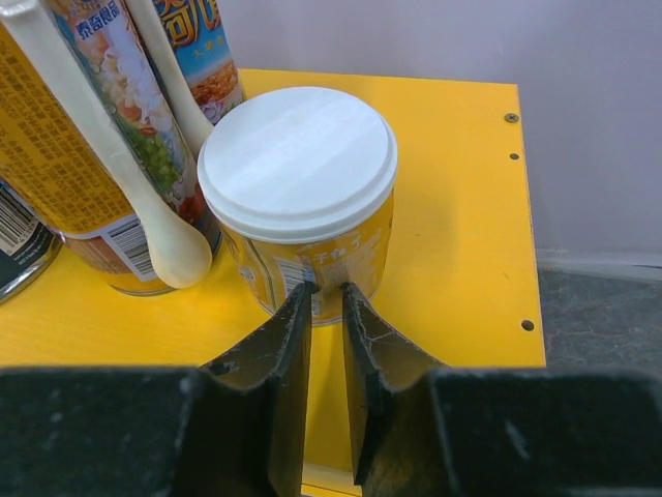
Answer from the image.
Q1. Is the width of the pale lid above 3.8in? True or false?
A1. False.

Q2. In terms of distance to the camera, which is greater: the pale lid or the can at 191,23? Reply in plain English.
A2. It would be the can.

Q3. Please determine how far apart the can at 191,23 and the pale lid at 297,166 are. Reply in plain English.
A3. ~3.3in

